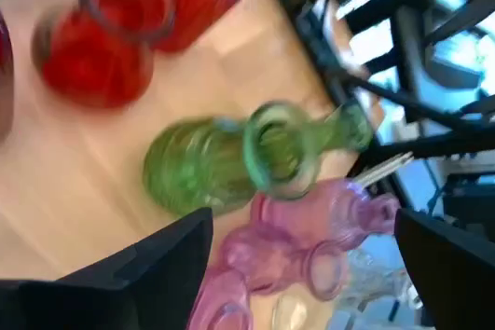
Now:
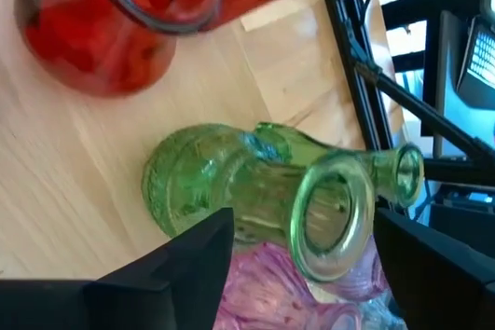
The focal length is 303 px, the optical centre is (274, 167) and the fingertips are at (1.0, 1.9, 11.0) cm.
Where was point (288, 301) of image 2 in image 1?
[277, 255]
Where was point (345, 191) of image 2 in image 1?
[287, 133]
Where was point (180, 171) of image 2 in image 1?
[168, 157]
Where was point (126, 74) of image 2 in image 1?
[119, 87]
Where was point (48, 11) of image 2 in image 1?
[57, 50]
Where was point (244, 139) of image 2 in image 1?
[216, 121]
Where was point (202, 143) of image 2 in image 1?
[182, 131]
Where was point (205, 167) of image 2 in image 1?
[186, 148]
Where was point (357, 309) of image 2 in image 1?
[338, 253]
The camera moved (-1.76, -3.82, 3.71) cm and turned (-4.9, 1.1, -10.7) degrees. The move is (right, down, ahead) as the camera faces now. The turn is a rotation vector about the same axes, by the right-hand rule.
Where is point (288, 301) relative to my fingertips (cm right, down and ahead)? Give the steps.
Same point in image 1: (277, 255)
Lens distortion: small
Without the rotation = (277, 255) rotated by (4.9, -1.1, 10.7) degrees = (258, 226)
Shift in y = 226 - 301 = -75 px
Pixels from centre = 226 - 167 = 59 px
Depth = (focal length * move down - pixels from centre * move ahead) / shift = (303 * (-3.82) - 59 * 3.71) / (-75) = (-1157.46 - 218.89) / (-75) = -1376.35 / (-75) = 18.4 cm
Right of the camera = (x - centre x) * depth / focal length = (288 - 274) * 18.4 / 303 = 0.9 cm
Down from the camera = (y - centre y) * depth / focal length = (301 - 167) * 18.4 / 303 = 8.1 cm
Offset = (right, down, depth) - fingertips = (0.9, 8.1, 18.4) - (1.0, 1.9, 11.0) = (-0.1, 6.2, 7.4) cm
Between the fingers? no
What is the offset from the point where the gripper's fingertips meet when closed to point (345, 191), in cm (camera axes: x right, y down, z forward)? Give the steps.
Same point in image 1: (287, 133)
Lens distortion: small
Without the rotation = (287, 133) rotated by (4.9, -1.1, 10.7) degrees = (290, 109)
Shift in y = 109 - 191 = -82 px
Pixels from centre = 109 - 167 = -58 px
Depth = (focal length * move down - pixels from centre * move ahead) / shift = (303 * (-3.82) - (-58) * 3.71) / (-82) = (-1157.46 - (-215.18)) / (-82) = -942.28 / (-82) = 11.5 cm
Right of the camera = (x - centre x) * depth / focal length = (345 - 274) * 11.5 / 303 = 2.7 cm
Down from the camera = (y - centre y) * depth / focal length = (191 - 167) * 11.5 / 303 = 0.9 cm
Offset = (right, down, depth) - fingertips = (2.7, 0.9, 11.5) - (1.0, 1.9, 11.0) = (1.7, -1.0, 0.5) cm
Between the fingers? maybe
